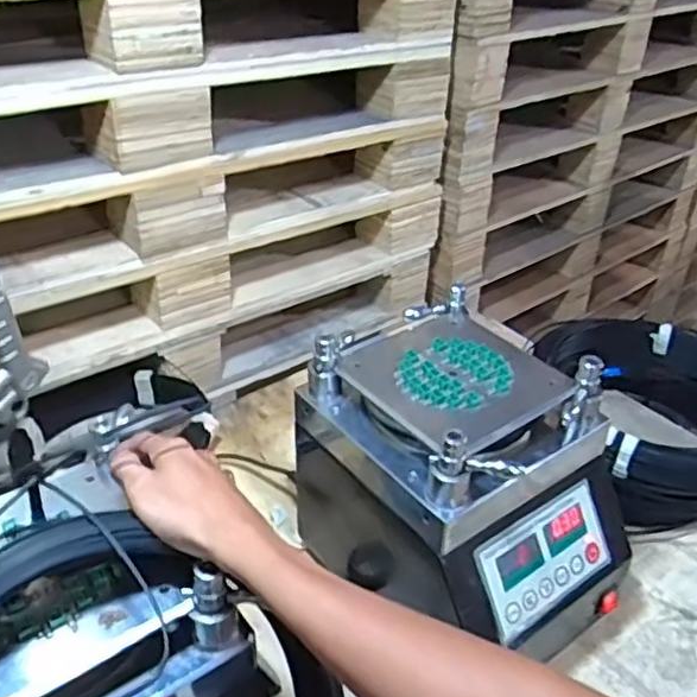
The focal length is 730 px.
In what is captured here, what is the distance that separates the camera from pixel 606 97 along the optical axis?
1.506m

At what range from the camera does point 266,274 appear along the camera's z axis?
118.4cm

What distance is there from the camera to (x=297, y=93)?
3.870 ft

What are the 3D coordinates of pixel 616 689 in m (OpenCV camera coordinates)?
(0.267, 0.339, 0.734)

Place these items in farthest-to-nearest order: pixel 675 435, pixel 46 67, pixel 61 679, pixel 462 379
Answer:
pixel 675 435
pixel 46 67
pixel 462 379
pixel 61 679

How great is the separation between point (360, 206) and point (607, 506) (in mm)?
653

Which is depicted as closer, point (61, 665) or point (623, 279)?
point (61, 665)

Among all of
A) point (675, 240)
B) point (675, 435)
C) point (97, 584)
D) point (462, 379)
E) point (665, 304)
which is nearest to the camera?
point (97, 584)

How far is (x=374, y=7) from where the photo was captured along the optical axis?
112.7 cm

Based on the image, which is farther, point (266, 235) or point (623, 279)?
point (623, 279)

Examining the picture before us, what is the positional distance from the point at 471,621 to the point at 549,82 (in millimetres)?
1181

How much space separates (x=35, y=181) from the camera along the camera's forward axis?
35.75 inches

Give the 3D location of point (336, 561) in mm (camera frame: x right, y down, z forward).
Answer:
(-14, 244, 843)

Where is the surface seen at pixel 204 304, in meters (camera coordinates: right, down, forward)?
(-0.218, -0.067, 1.102)

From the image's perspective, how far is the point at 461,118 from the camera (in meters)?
1.278

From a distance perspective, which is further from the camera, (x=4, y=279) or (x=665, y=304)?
(x=665, y=304)

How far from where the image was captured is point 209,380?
116.5cm

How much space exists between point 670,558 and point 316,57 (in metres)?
0.828

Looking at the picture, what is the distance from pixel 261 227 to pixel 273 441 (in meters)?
0.327

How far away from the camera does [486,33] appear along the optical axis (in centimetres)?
120.3

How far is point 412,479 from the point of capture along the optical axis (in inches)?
24.71

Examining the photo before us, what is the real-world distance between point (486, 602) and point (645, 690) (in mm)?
233

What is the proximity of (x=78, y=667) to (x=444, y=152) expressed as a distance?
106.7cm
